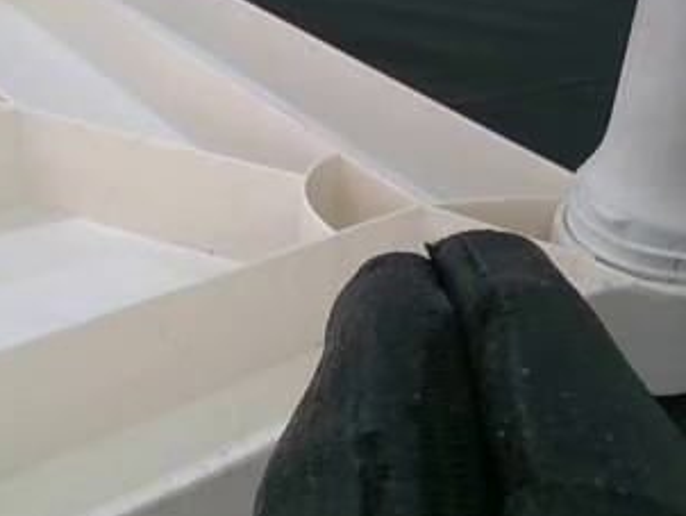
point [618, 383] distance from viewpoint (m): 0.07
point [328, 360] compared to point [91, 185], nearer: point [328, 360]
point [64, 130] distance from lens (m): 0.26
